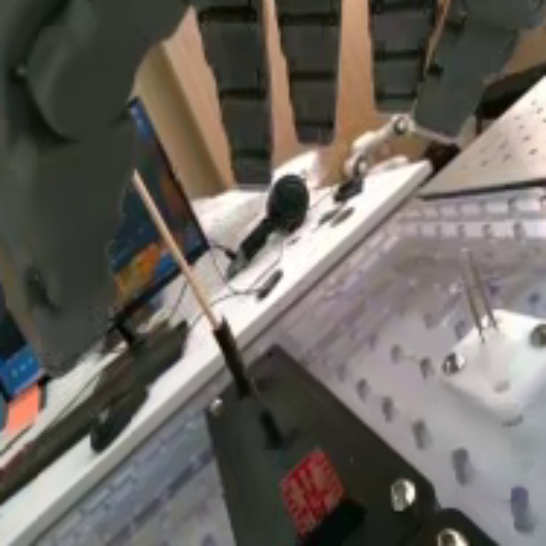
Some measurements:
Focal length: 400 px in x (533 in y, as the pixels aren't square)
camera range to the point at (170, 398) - 0.623m
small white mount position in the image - (506, 372)
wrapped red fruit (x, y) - Not in the image
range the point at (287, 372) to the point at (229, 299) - 0.610m
